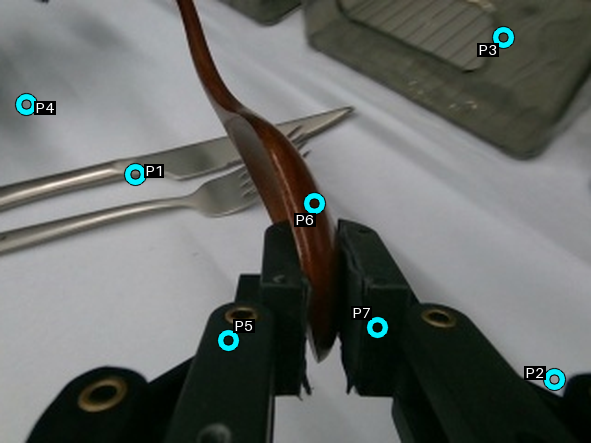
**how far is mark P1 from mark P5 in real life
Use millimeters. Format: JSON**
{"answer_mm": 165}

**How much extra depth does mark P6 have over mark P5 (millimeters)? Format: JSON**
{"answer_mm": 26}

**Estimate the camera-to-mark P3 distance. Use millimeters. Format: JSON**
{"answer_mm": 155}

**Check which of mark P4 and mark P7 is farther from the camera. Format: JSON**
{"answer": "mark P4"}

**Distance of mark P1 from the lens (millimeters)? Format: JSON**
{"answer_mm": 203}

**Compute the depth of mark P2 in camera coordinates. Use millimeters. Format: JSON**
{"answer_mm": 137}

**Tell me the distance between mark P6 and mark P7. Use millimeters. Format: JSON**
{"answer_mm": 29}

